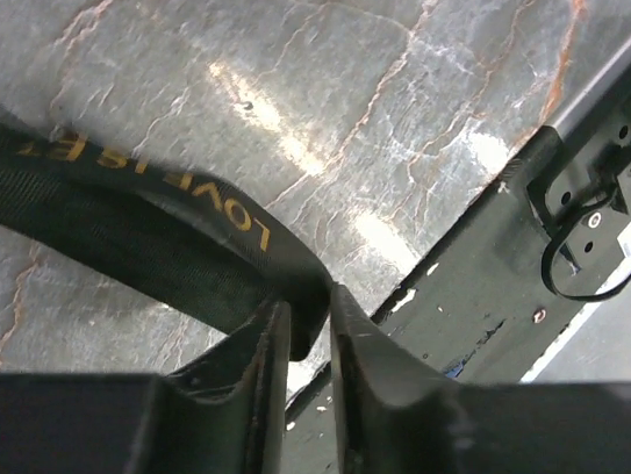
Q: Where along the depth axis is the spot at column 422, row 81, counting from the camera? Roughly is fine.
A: 16cm
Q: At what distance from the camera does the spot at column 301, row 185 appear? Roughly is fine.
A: 15cm
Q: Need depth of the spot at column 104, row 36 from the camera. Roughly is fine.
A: 11cm
